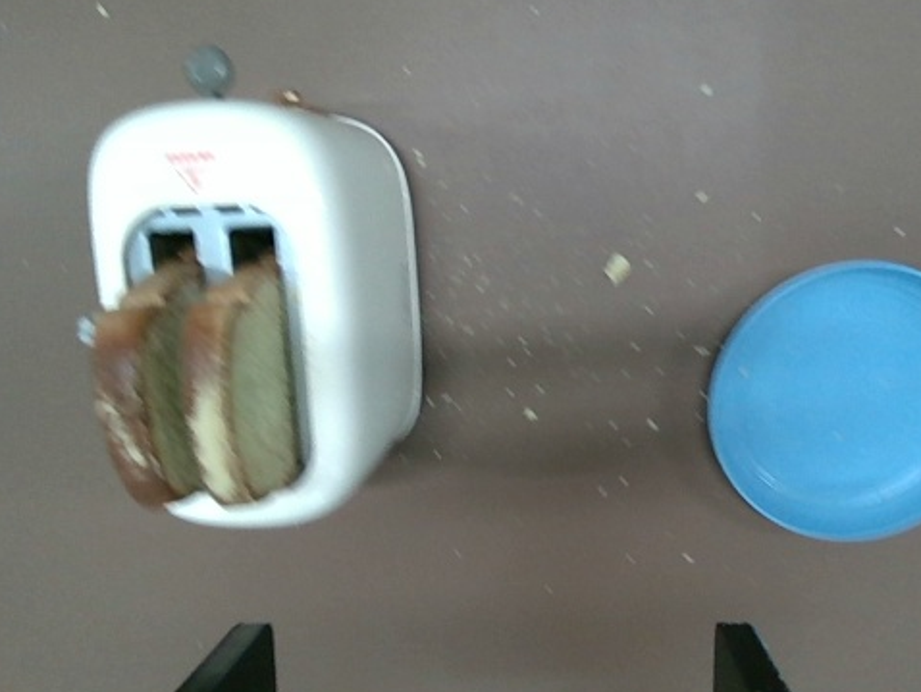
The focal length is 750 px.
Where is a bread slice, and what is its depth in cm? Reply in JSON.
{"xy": [236, 344], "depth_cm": 32.4}
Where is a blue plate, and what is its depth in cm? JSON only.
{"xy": [856, 388], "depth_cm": 53.1}
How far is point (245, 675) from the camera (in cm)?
13.6
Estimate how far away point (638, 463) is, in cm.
55.5
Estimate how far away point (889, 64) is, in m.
0.489
